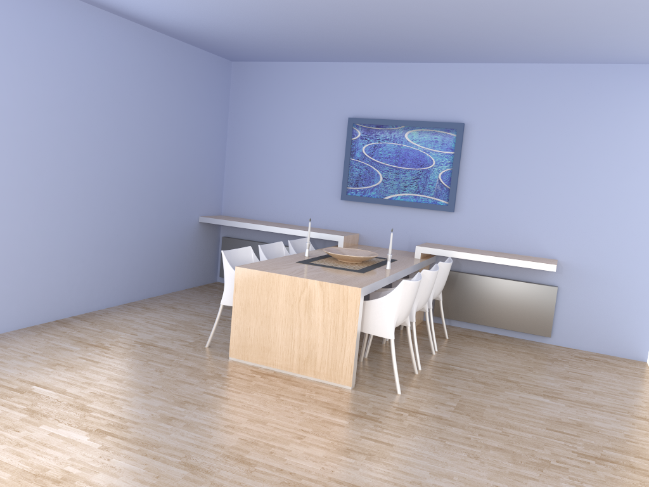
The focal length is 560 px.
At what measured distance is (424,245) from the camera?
565 centimetres

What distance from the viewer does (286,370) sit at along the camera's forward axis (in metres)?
4.08

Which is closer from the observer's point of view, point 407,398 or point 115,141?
point 407,398

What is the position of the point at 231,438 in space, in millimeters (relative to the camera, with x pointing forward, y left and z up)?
(3037, 505, -1053)

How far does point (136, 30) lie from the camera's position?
527 centimetres

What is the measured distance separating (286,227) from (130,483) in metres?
3.85

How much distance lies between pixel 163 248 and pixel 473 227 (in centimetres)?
328

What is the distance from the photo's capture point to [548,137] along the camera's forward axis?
5.42 metres

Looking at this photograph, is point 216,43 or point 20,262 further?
point 216,43

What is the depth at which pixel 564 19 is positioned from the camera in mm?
3987

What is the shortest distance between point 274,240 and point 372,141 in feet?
5.50

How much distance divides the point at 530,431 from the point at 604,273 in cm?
246

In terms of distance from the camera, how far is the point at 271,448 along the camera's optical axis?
9.74 ft

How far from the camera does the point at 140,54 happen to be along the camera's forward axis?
211 inches

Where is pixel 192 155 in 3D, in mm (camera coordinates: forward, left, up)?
(6299, 1474, 984)

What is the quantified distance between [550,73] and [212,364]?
13.4ft

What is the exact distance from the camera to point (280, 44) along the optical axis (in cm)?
561

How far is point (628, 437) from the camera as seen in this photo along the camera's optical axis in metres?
3.52

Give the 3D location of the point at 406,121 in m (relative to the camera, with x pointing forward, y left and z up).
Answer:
(5.89, -0.86, 1.28)

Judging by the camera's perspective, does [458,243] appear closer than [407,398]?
No

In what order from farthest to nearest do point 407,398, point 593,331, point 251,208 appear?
point 251,208 → point 593,331 → point 407,398

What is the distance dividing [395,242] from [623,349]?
2.42m

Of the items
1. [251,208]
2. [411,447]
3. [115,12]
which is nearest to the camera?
[411,447]
